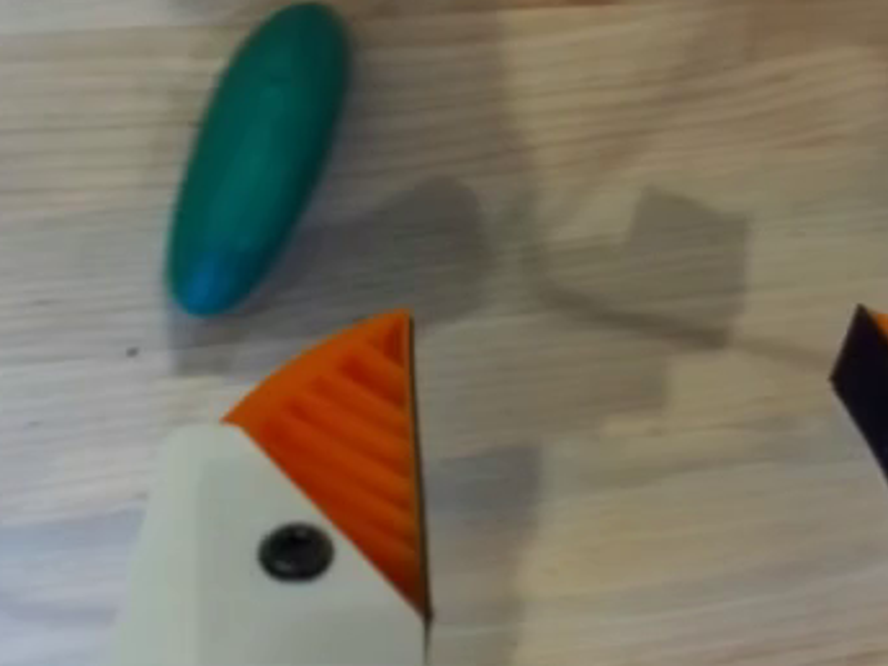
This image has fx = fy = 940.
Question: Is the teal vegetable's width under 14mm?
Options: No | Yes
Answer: No

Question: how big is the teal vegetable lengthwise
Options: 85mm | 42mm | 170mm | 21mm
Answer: 85mm

